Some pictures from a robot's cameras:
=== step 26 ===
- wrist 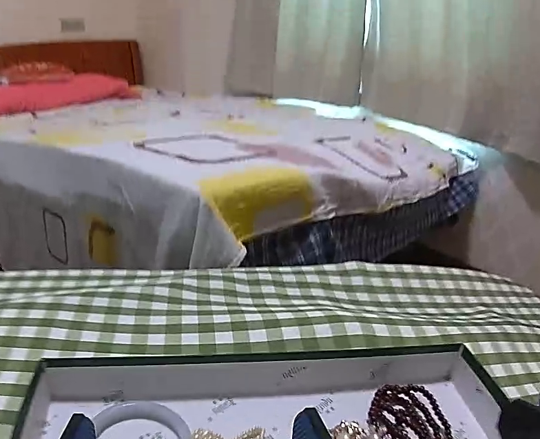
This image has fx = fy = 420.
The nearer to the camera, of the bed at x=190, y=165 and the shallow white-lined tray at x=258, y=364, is the shallow white-lined tray.
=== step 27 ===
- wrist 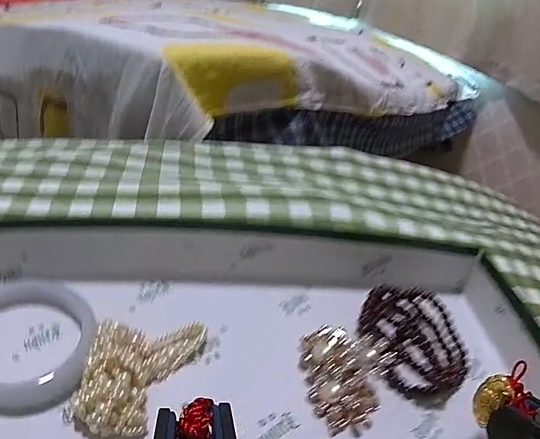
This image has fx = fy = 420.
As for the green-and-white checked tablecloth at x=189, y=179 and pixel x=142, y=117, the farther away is pixel x=142, y=117.
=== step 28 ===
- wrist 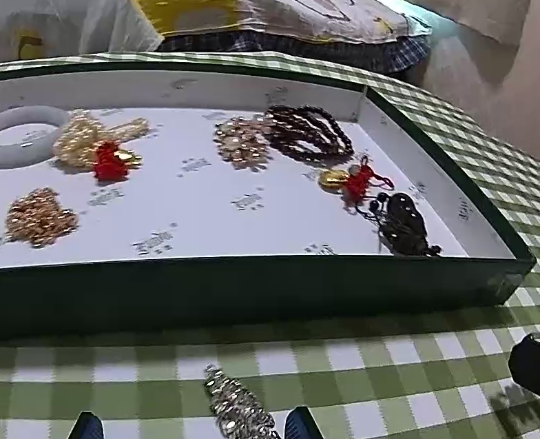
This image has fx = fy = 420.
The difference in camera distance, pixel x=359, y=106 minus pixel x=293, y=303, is 0.19 meters.
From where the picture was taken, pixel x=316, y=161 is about 0.28 meters away.
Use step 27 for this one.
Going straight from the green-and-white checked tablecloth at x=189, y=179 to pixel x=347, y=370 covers 0.20 meters.
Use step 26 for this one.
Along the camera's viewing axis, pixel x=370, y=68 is 1.79 meters out.
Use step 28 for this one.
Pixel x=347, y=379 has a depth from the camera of 0.15 meters.
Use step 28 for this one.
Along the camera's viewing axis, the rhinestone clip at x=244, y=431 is 0.12 meters out.
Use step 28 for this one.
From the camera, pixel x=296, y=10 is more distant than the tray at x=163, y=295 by 0.67 meters.
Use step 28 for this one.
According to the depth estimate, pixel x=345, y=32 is 1.02 meters from the camera.
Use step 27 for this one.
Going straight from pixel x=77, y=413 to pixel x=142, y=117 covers 0.38 meters.
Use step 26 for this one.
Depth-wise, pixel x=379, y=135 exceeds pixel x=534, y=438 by 1.31 meters.
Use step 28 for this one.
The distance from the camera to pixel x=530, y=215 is 0.33 meters.
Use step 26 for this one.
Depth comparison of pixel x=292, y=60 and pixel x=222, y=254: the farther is pixel x=292, y=60.
